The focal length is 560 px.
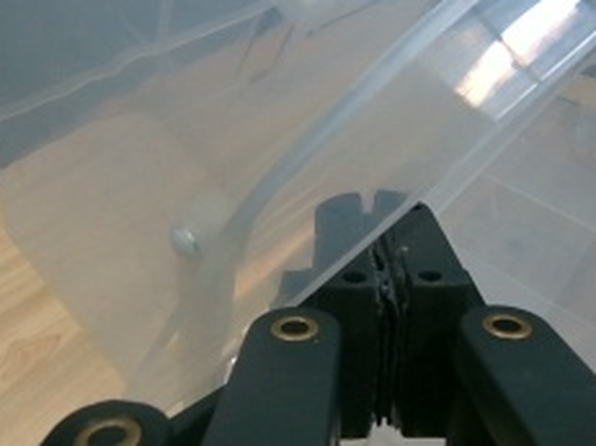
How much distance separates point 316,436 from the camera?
5.7cm

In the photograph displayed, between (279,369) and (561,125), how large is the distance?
46.4 centimetres

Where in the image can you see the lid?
(230, 94)

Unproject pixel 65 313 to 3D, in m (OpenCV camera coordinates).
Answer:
(-0.147, 0.058, 0.360)

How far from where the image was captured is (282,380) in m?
0.067

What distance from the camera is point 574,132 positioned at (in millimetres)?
458

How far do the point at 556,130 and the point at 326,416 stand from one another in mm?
461

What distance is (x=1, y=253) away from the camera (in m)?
0.396

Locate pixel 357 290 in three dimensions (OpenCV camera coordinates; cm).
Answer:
(0.9, 1.0, 8.6)

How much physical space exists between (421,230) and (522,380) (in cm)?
4.0

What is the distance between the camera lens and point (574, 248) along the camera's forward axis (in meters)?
0.381

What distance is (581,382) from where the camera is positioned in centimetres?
6.3

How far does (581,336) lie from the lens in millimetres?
337

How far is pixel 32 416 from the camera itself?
1.014 feet
